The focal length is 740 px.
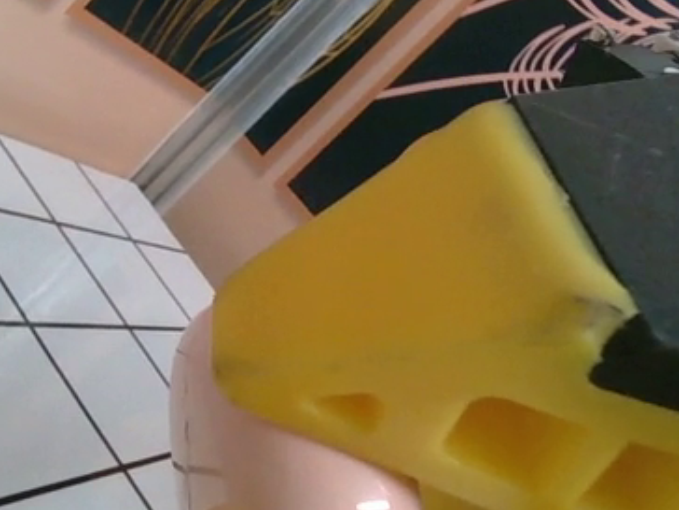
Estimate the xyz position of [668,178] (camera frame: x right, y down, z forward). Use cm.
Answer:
(3.2, -0.7, 7.2)

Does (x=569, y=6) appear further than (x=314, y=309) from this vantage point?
Yes

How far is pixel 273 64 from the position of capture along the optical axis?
0.77 metres

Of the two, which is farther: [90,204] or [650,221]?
[90,204]

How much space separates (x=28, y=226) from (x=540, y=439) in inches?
19.29

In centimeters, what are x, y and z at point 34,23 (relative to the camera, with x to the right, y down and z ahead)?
(-23.1, -17.5, 55.6)

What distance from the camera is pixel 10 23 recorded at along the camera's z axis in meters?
0.54

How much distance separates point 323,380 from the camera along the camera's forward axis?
0.213ft

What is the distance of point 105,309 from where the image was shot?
19.65 inches

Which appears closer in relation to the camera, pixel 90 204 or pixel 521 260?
pixel 521 260

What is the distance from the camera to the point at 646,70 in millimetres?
146

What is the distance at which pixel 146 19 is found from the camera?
0.63 m

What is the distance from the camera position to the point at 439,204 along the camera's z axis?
2.78 inches

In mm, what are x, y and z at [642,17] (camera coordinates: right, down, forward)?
(277, -216, 691)

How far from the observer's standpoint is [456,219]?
6.8 centimetres

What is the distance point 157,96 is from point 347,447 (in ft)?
2.29

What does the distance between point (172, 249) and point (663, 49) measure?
57.6cm

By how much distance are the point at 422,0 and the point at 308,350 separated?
0.75 m

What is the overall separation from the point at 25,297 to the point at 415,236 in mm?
409

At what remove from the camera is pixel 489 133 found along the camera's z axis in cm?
7.4

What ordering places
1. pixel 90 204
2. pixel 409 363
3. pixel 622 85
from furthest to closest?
pixel 90 204 → pixel 622 85 → pixel 409 363

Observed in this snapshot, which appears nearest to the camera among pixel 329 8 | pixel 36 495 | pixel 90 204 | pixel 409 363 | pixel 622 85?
pixel 409 363

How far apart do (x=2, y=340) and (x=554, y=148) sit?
1.217 feet
